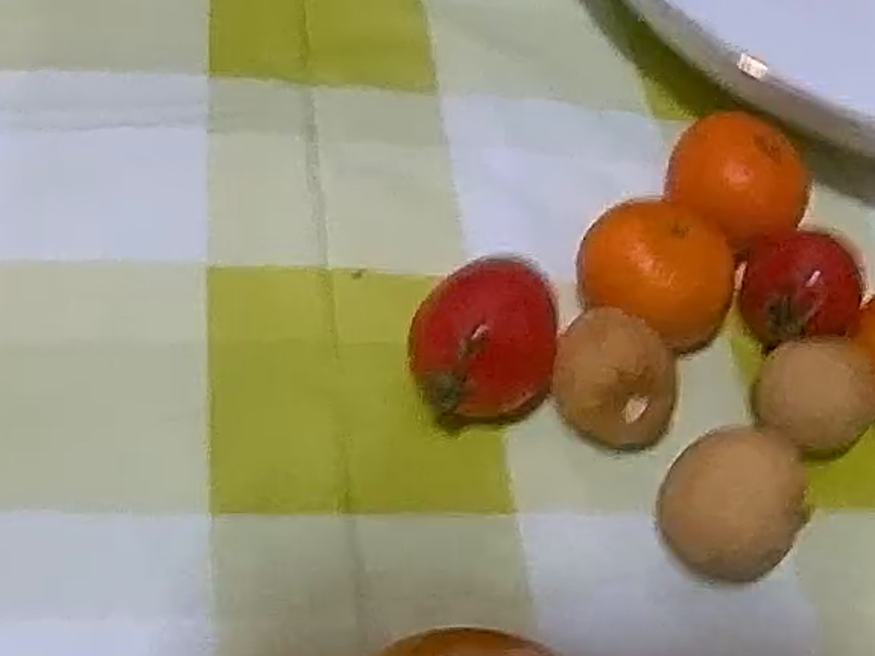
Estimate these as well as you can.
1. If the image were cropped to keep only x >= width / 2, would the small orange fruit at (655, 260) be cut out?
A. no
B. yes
A. no
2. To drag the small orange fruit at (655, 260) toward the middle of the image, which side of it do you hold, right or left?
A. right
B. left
B. left
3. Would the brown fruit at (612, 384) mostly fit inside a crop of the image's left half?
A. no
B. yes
A. no
